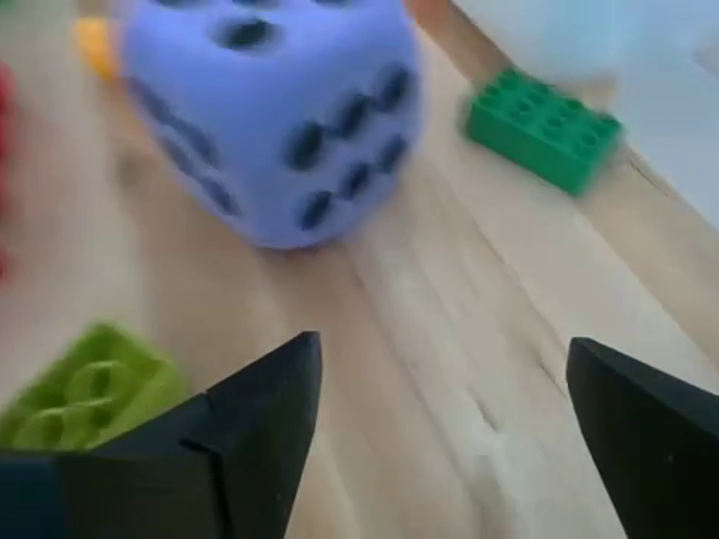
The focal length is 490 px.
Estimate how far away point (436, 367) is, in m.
0.167
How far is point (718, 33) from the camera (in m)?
0.274
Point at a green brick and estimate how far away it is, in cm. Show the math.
Position in the image: (535, 125)
Edges: (479, 93), (603, 162)
Apparent span = √((603 - 479)² + (162 - 93)²) = 142 px
Physical span ≈ 6.0 cm
Distance from the camera = focal length · physical span / apparent span = 490 · 6.0 / 142 = 20.7 cm
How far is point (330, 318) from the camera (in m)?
0.176
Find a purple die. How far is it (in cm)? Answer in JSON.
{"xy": [274, 81], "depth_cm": 13.0}
